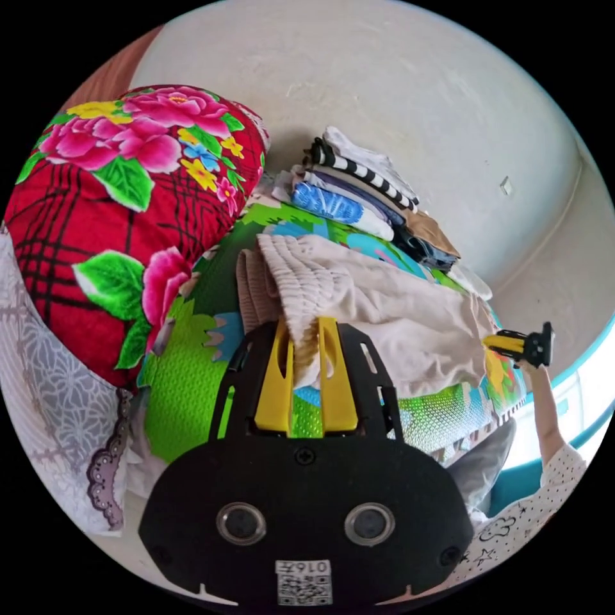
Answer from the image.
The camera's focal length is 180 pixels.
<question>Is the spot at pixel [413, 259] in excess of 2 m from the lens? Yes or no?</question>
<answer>no</answer>
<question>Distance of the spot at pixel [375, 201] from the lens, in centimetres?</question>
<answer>Depth: 54.4 cm.</answer>
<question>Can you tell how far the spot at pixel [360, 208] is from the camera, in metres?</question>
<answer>It's about 0.547 m away.</answer>
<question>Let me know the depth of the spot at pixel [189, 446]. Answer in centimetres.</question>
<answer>Maybe 12.7 cm.</answer>
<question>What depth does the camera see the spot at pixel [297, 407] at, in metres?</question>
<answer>Looks like 0.195 m.</answer>
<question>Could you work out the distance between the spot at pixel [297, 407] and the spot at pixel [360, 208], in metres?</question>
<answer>Somewhere around 0.617 m.</answer>
